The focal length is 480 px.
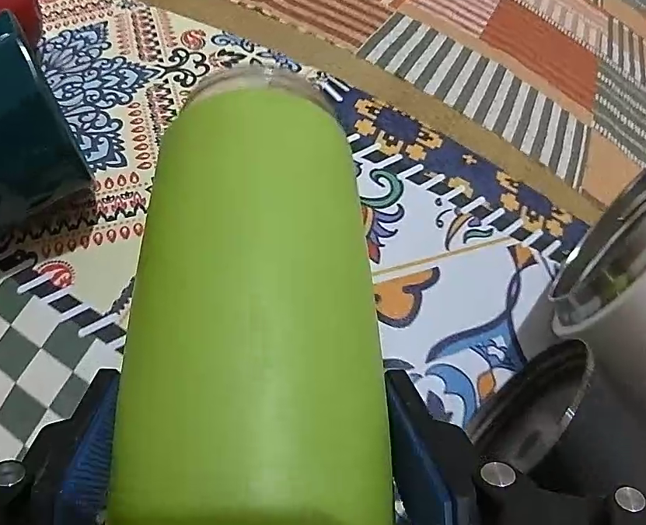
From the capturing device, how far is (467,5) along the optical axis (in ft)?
1.932

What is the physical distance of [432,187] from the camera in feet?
0.631

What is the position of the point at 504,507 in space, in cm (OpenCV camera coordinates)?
(3.1, 3.9, 6.7)

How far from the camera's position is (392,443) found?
0.097m

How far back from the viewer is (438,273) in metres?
0.174

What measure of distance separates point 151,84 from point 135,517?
182mm

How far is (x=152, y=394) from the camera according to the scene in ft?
0.270

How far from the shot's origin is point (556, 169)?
0.471 m

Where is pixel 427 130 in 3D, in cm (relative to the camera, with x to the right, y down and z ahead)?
(4.8, -5.9, 20.8)

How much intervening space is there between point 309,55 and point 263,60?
0.292 meters

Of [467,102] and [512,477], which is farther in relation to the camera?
[467,102]

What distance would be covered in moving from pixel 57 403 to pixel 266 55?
0.176 meters

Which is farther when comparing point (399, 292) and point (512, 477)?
point (399, 292)

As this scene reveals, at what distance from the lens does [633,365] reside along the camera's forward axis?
11.5 centimetres

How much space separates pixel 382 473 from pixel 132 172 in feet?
0.464

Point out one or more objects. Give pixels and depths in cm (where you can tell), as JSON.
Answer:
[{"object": "green cup", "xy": [256, 368], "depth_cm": 8.2}, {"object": "dark cup", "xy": [556, 407]}]

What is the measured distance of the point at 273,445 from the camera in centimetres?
7.5

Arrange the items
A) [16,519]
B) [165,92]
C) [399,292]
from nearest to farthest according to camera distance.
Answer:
[16,519]
[399,292]
[165,92]
